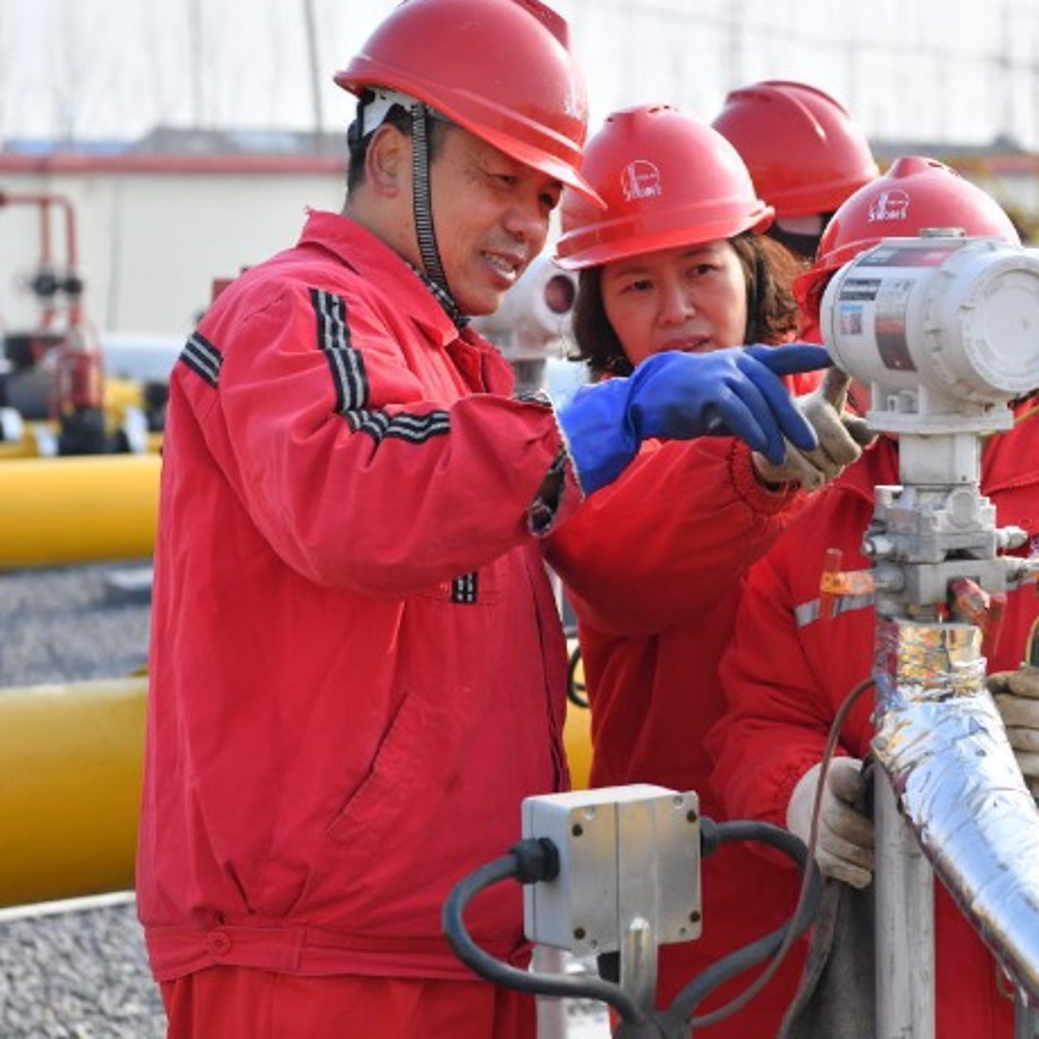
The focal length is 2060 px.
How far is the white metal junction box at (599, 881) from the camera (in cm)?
184.8
